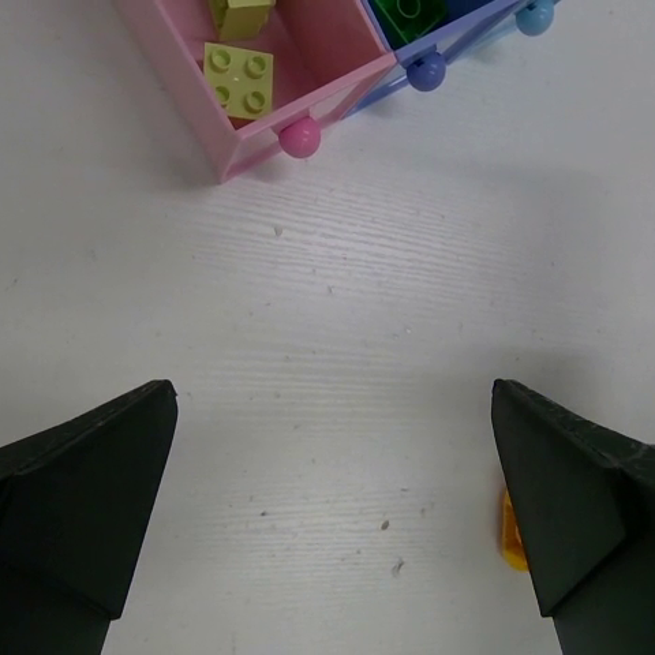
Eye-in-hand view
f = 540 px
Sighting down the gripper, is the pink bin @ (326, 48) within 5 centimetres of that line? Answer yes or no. yes
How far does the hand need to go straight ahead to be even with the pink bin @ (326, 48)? 0.178 metres
